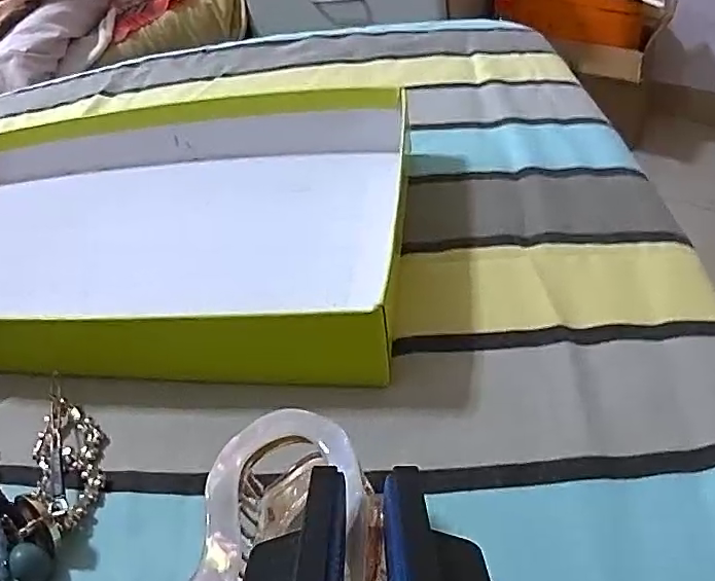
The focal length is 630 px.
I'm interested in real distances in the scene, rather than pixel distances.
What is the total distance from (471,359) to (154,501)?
0.109 metres

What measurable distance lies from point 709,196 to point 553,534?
3.779 ft

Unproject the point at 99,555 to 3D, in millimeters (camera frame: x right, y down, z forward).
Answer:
(-75, 76, 161)

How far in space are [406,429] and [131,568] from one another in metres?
0.091

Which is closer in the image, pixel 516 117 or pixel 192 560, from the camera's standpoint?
pixel 192 560

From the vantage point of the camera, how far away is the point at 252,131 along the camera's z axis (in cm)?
30.5

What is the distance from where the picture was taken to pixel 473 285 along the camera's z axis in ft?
0.750

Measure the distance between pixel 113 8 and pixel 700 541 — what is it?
110.8 centimetres

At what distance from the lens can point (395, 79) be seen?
0.375 m

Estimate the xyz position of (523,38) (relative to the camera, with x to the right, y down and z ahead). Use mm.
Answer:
(117, -181, 418)

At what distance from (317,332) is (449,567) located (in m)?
0.102

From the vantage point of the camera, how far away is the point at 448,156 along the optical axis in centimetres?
29.8

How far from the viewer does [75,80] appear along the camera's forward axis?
46.0 centimetres

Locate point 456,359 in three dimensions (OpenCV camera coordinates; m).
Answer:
(0.032, 0.022, 0.203)

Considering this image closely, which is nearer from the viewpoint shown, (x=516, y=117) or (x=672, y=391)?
(x=672, y=391)

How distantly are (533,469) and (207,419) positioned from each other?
0.102 m

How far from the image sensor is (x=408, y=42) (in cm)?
42.2

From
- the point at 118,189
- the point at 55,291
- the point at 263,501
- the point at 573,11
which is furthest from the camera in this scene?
the point at 573,11

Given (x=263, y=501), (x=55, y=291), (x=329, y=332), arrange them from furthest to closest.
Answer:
(x=55, y=291), (x=329, y=332), (x=263, y=501)

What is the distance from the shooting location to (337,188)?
283mm

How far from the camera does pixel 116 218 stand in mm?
286

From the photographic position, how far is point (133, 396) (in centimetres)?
20.5

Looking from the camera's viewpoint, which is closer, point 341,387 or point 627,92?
point 341,387
